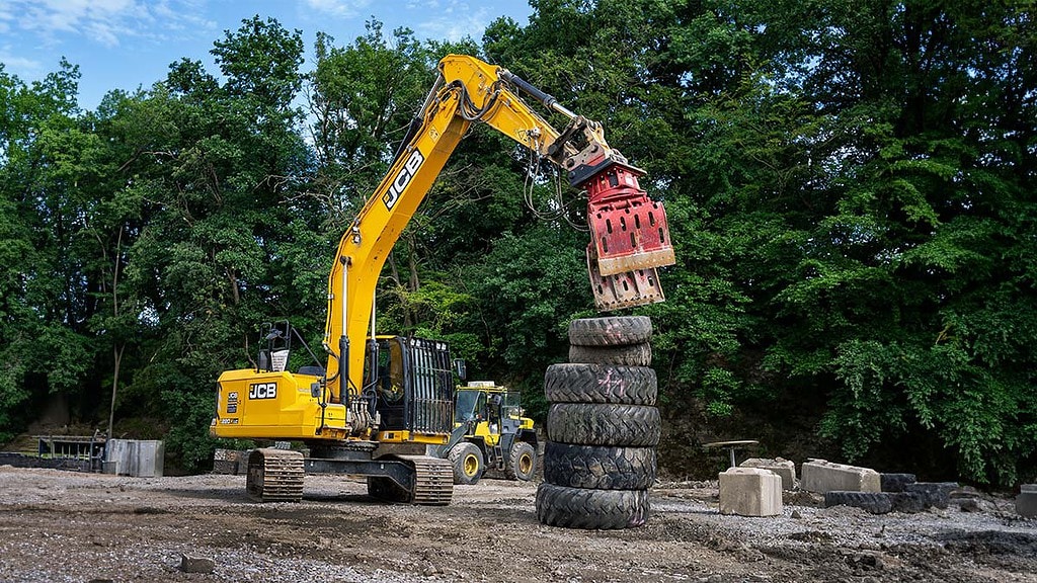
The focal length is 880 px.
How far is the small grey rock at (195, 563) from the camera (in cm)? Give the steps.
Edge pixels: (180, 562), (214, 567)
True span ≈ 22.3 cm
Span in the image = √((214 - 180)² + (567 - 562)²) = 34 px
Depth = focal length · true span / span in the image = 880 · 22.3 / 34 = 577.2 cm
